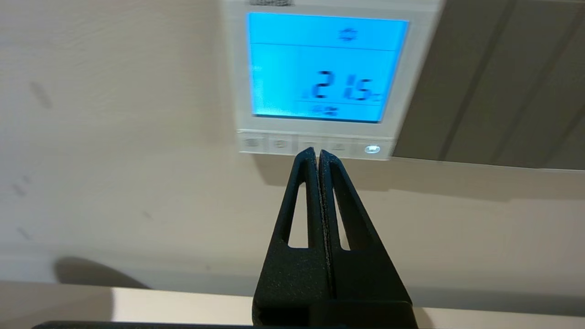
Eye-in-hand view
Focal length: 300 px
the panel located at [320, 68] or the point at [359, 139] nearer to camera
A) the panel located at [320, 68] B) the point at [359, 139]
A) the panel located at [320, 68]
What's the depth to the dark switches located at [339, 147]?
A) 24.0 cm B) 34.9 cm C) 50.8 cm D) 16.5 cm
D) 16.5 cm
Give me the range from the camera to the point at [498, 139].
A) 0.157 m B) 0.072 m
A) 0.157 m
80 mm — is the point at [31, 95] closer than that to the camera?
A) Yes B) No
B) No
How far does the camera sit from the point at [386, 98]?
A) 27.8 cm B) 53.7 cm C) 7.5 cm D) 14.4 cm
D) 14.4 cm
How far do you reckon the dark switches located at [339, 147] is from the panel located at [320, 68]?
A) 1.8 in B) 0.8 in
A) 1.8 in
